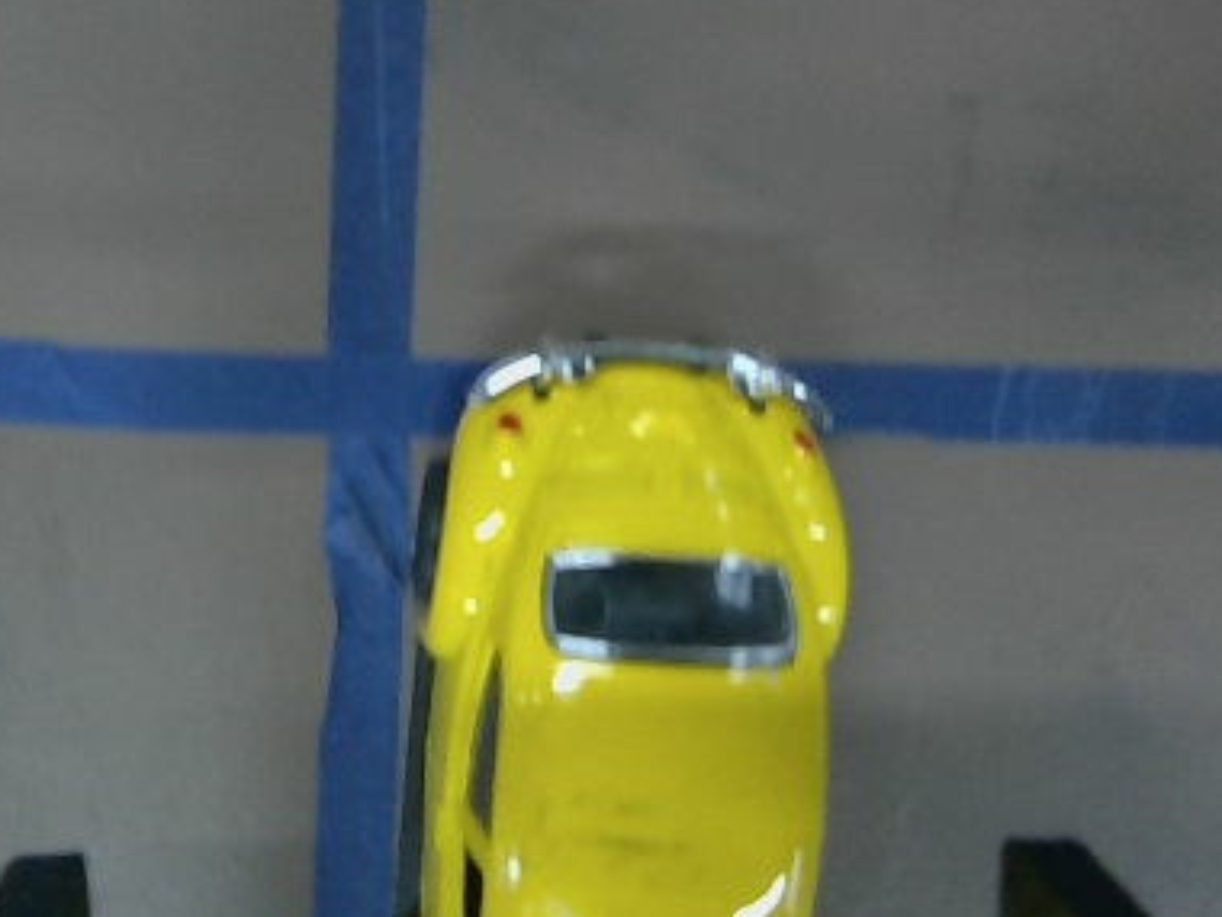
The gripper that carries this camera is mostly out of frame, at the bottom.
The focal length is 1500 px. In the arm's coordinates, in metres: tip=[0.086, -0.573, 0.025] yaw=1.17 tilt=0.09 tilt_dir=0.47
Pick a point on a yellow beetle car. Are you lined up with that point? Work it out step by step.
Yellow beetle car: pixel (628, 564)
Where the gripper would land: (534, 879)
Offset right in the image: about 0.010 m
Offset up in the image: about 0.035 m
Image right, in the arm's axes = (cos(yaw), sin(yaw)) = (cos(1.17), sin(1.17)) = (0.390, 0.921)
Image up, in the arm's axes = (-sin(yaw), cos(yaw)) = (-0.921, 0.390)
Move = offset right * image right + offset up * image up = 0.010 * (0.390, 0.921) + 0.035 * (-0.921, 0.390) = (-0.028, 0.023) m
New position = tip + move = (0.086, -0.573) + (-0.028, 0.023) = (0.058, -0.550) m
Distance to move = sqrt((-0.028)^2 + 0.023^2) = 0.036 m
Lined up (within 0.02 m)? 0.036 >= 0.02, so no
